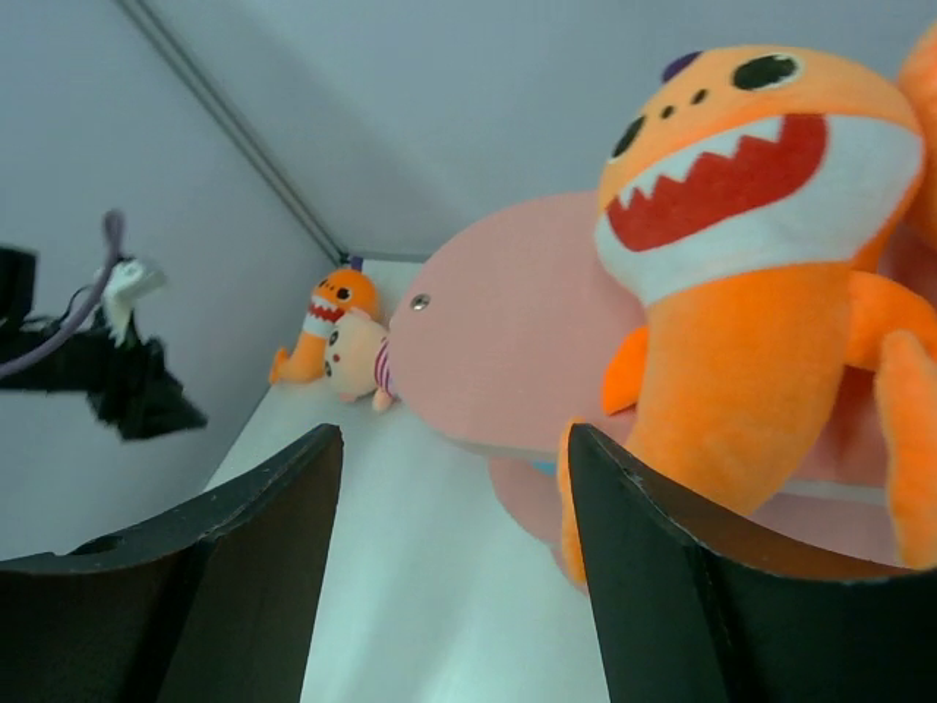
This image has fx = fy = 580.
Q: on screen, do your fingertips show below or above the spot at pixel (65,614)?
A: Above.
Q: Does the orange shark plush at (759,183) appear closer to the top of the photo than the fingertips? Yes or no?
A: Yes.
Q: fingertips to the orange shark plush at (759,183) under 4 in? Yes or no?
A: No.
